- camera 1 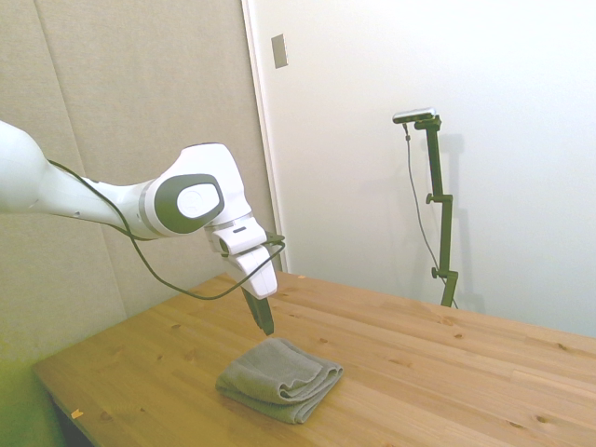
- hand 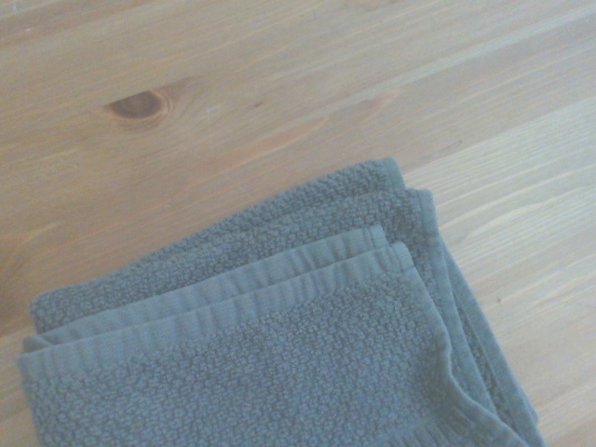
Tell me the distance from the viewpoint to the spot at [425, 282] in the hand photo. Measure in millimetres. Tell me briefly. The spot at [425, 282] in the hand photo sits about 284mm away.
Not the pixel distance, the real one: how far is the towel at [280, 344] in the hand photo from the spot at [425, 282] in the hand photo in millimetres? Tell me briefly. roughly 80mm
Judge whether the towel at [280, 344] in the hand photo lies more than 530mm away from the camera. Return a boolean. false
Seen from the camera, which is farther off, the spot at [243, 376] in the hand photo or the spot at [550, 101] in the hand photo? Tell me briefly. My answer is the spot at [550, 101] in the hand photo.
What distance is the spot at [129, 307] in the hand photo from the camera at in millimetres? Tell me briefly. It's 263mm away.
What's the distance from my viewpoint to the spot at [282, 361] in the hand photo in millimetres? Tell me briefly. That's 264mm.
